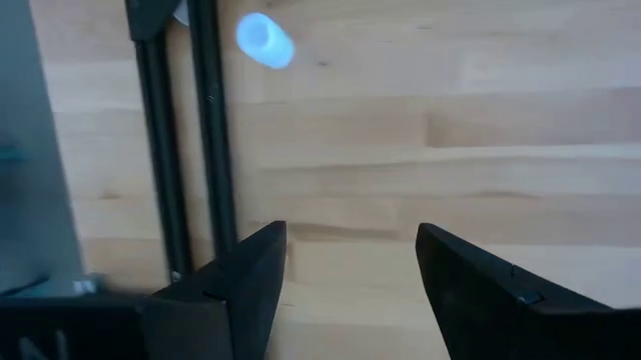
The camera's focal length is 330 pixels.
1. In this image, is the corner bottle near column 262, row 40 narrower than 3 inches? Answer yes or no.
Yes
